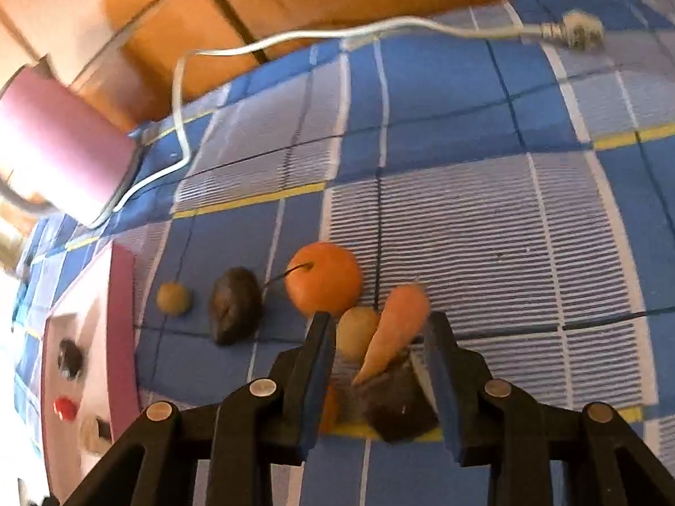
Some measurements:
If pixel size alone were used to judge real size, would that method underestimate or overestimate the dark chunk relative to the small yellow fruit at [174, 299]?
overestimate
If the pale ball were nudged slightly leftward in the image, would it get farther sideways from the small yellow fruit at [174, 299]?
no
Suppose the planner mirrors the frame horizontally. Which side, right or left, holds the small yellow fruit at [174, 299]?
right
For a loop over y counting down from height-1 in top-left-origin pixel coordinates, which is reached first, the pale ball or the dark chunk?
the dark chunk
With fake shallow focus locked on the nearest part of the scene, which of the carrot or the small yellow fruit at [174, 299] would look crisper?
the carrot
